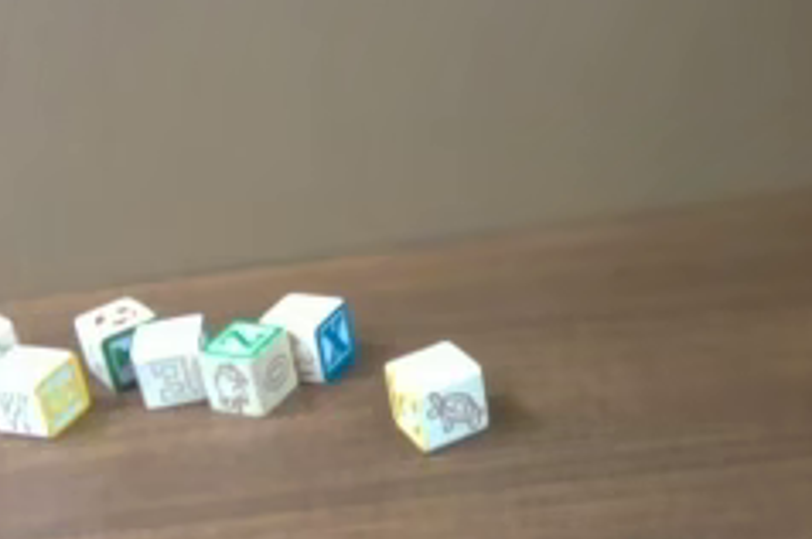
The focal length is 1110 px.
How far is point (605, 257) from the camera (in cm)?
59.5
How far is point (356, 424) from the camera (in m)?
0.475
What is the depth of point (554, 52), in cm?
60.2
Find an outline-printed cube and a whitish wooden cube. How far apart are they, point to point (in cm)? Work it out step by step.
Outline-printed cube: pixel (250, 376), depth ≈ 48.3 cm
Whitish wooden cube: pixel (431, 376), depth ≈ 45.0 cm
Difference across the image ≈ 8.1 cm
Depth difference = 48.3 - 45.0 = 3.3 cm
Straight-line distance = sqrt(difference across the image^2 + depth difference^2) = sqrt(8.1^2 + 3.3^2) = 8.7 cm
